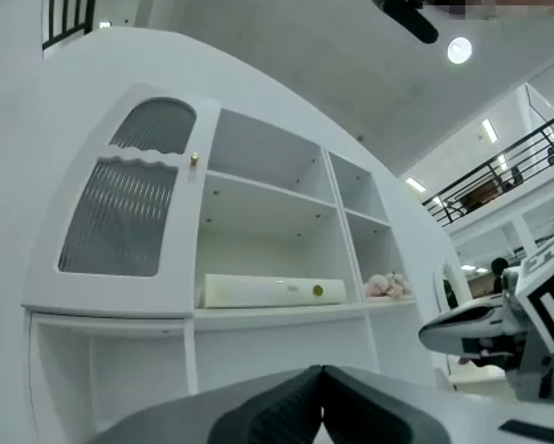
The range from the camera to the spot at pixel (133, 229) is 331 mm.
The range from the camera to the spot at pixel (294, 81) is 3918 mm.
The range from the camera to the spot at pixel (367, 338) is 660 mm.
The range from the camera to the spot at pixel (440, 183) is 4828 mm.
